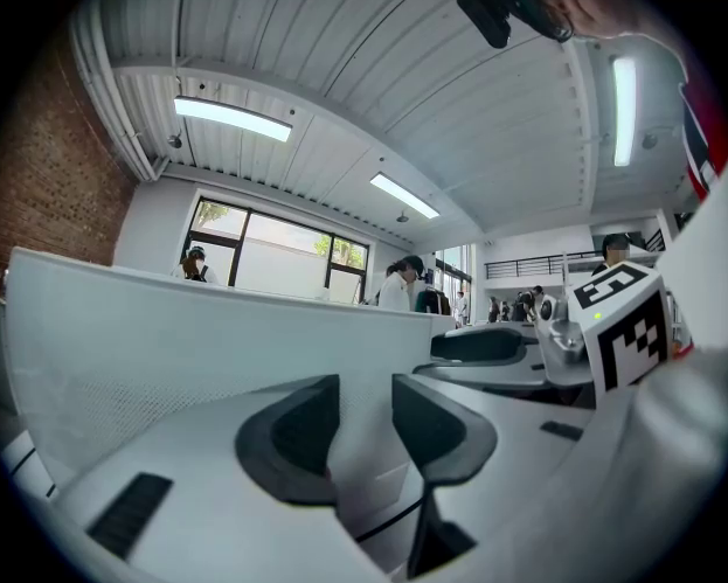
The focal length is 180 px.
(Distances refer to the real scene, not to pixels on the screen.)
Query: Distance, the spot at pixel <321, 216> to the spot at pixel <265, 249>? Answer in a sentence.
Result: They're about 1.15 meters apart.
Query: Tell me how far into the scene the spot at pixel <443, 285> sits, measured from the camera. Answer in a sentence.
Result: Its depth is about 5.38 meters.
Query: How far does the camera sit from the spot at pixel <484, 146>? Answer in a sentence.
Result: It's 1.37 meters away.
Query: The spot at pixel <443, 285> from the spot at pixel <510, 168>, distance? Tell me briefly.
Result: Estimated: 4.14 meters.
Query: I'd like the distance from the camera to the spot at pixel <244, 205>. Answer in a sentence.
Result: I'd say 2.44 meters.
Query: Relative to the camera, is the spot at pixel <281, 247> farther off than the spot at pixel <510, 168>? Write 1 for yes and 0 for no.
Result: 1
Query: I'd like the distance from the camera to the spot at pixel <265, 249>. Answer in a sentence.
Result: I'd estimate 2.75 meters.
